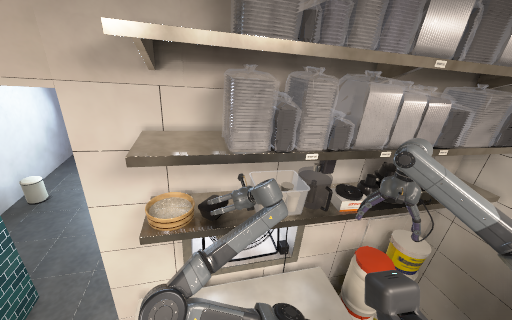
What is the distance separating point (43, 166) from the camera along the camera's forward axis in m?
4.011

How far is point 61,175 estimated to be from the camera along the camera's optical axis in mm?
4152

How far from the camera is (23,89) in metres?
3.596

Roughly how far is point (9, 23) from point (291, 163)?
127.9 centimetres

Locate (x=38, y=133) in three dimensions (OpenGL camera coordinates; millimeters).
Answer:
(-3842, 468, -3910)

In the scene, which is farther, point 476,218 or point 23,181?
point 23,181

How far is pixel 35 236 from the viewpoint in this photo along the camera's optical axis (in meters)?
2.810

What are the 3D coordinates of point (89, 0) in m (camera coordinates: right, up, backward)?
(-0.591, 0.566, -0.785)

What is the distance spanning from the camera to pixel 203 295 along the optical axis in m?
1.435

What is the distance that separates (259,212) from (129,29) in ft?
2.161

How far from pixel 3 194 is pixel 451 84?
5.216 meters

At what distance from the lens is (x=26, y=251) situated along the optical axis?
102.38 inches

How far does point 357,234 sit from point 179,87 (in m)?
1.637

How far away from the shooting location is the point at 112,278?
51.65 inches

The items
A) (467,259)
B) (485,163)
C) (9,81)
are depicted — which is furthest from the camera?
(467,259)

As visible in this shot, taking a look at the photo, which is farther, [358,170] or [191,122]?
[358,170]

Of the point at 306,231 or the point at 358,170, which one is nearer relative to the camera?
the point at 358,170

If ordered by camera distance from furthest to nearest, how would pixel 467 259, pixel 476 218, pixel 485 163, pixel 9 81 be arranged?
pixel 467 259 > pixel 485 163 > pixel 9 81 > pixel 476 218

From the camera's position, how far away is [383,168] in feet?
4.221

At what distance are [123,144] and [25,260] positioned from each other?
108.47 inches

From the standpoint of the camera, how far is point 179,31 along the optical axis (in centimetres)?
64.0

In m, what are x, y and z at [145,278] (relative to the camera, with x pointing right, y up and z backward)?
(-0.687, -0.737, -1.376)

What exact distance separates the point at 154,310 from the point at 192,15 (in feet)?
3.249
